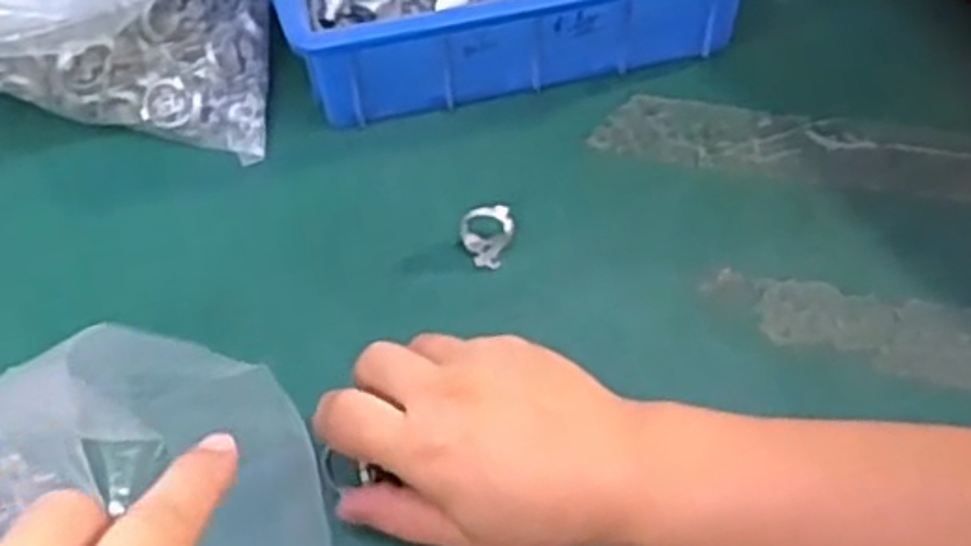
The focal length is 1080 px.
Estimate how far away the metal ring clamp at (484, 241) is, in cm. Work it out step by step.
Endpoints: (487, 205), (487, 270)
True span: about 3.0 cm
Apparent span = 270 - 205 = 65 px
Depth = focal length * true span / apparent span = 1080 * 3.0 / 65 = 49.8 cm
